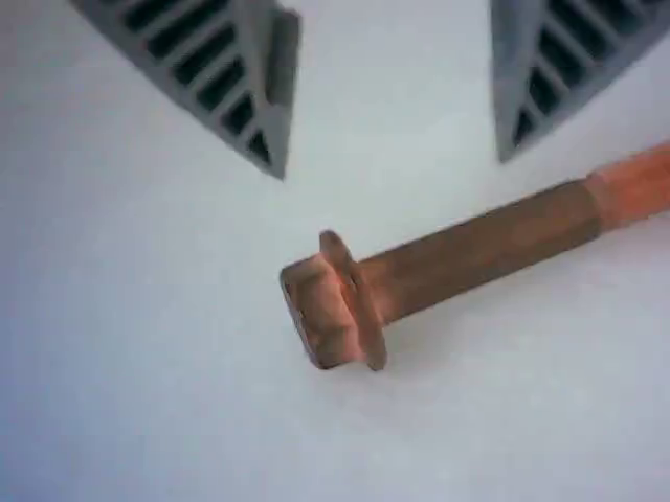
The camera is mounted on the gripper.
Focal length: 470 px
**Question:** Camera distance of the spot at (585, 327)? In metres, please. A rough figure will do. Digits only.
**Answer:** 0.20

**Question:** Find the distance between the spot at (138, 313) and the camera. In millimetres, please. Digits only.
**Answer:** 175

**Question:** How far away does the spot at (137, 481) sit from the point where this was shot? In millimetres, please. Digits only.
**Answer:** 211

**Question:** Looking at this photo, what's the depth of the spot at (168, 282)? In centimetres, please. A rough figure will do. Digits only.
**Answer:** 17

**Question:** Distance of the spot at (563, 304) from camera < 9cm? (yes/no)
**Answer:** No.

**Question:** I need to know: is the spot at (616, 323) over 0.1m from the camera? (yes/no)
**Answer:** Yes.

